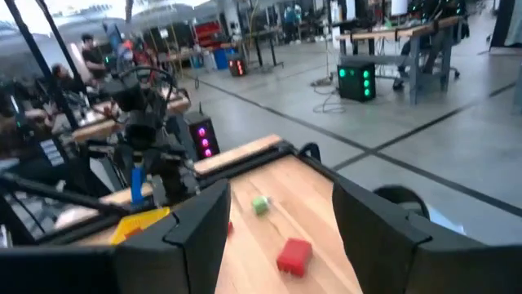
**What horizontal direction, left or right, takes the block at (x=294, y=256) to the yellow tray at (x=136, y=221) in this picture?**
Left

**Quick one: the block at (x=294, y=256) narrower than 2 cm?**
No

